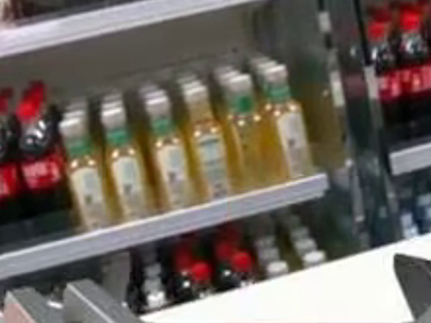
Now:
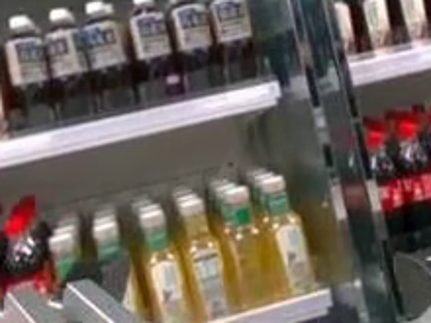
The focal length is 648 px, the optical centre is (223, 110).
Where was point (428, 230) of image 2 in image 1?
[423, 119]
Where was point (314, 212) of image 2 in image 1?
[314, 100]
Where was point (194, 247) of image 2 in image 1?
[198, 132]
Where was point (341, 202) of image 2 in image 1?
[340, 91]
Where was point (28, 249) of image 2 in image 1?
[39, 133]
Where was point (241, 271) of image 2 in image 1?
[243, 155]
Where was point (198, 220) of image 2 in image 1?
[202, 106]
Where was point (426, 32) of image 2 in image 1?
out of view
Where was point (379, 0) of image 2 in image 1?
out of view
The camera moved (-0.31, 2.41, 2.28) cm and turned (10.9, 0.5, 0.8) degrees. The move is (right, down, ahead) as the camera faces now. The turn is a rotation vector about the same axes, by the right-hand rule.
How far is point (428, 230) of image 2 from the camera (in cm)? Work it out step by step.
Match in image 1: (423, 119)
Lens distortion: small
With the camera's turn undone = (423, 119) rotated by (-10.9, -0.5, -0.8) degrees = (422, 241)
Disparity in y = 241 - 230 = 11 px
Pixels from centre = 241 - 110 = 131 px
Depth = (focal length · move down - pixels from centre · move ahead) / disparity = (648 · 2.41 - 131 · 2.28) / 11 = (1561.68 - 298.68) / 11 = 1263 / 11 = 114.8 cm
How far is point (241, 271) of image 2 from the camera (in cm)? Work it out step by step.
Match in image 1: (243, 155)
Lens distortion: small
With the camera's turn undone = (243, 155) rotated by (-10.9, -0.5, -0.8) degrees = (239, 282)
Disparity in y = 282 - 271 = 11 px
Pixels from centre = 282 - 110 = 172 px
Depth = (focal length · move down - pixels from centre · move ahead) / disparity = (648 · 2.41 - 172 · 2.28) / 11 = (1561.68 - 392.16) / 11 = 1169.52 / 11 = 106.3 cm
